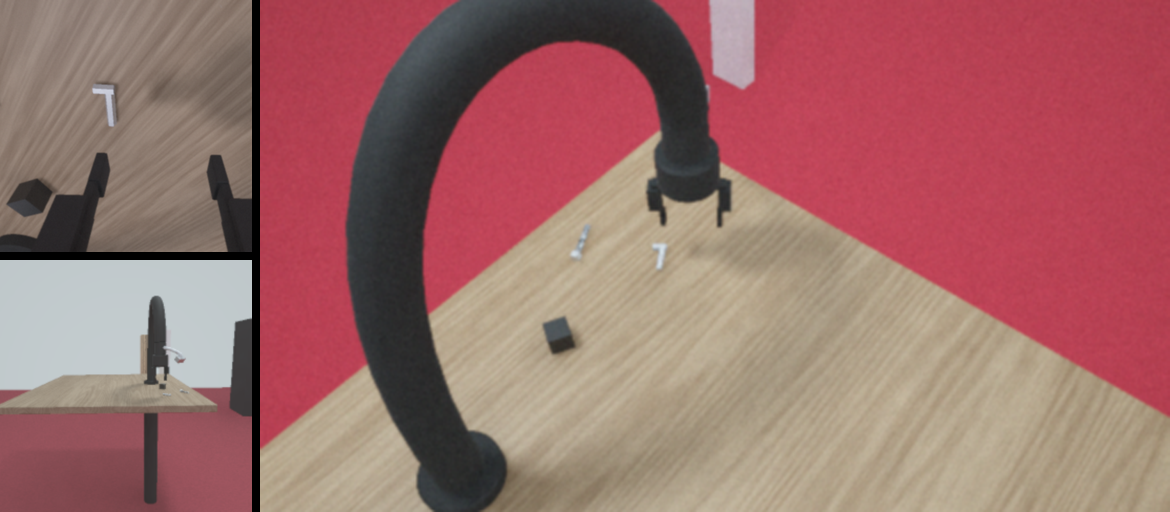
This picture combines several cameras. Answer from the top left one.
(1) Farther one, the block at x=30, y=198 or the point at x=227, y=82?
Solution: The block at x=30, y=198.
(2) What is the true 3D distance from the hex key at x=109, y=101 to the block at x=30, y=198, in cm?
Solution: 15.7 cm.
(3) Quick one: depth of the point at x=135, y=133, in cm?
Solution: 21.5 cm.
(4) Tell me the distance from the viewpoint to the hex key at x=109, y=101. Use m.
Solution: 0.187 m.
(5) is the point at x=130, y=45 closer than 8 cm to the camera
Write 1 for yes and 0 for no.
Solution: 0
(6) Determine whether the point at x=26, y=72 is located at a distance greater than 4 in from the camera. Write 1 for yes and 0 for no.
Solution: 1
